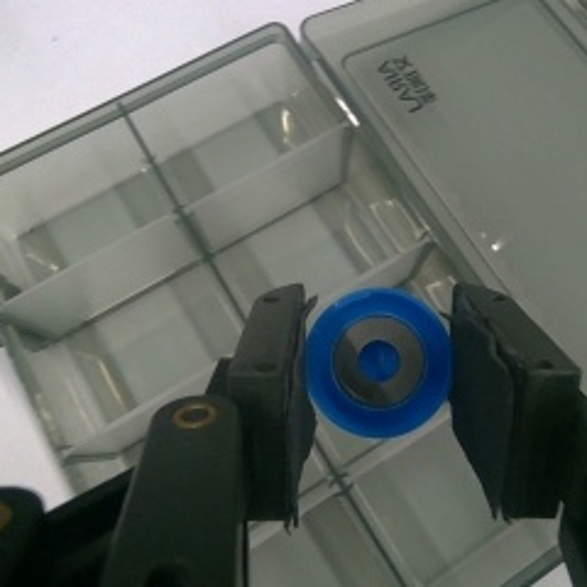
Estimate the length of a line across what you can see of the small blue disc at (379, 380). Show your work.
Actual size ≈ 2.5 cm
Endpoints: (379, 289), (379, 436)
Apparent size = 436 − 289 = 147 px
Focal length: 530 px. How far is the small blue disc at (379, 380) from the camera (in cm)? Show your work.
Distance = focal length × actual size ÷ apparent size = 530 × 2.5 ÷ 147 = 9.0 cm
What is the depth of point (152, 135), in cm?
19.8
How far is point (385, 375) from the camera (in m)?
0.090
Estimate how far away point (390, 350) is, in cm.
9.0
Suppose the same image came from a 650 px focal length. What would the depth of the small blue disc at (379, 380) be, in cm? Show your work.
Distance = focal length × actual size ÷ apparent size = 650 × 2.5 ÷ 147 = 11.1 cm
